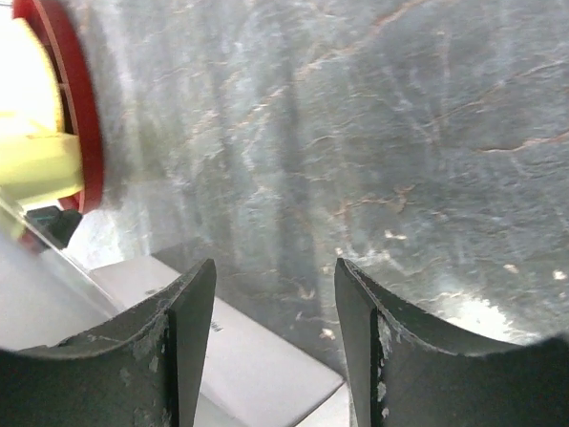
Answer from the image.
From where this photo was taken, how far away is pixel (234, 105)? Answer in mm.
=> 219
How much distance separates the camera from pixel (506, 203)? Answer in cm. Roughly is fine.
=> 12
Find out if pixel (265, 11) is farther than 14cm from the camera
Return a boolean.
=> True
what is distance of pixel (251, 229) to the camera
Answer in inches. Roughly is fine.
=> 9
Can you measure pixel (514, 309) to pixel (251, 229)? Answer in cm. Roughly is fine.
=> 15
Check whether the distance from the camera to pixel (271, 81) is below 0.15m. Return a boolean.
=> False
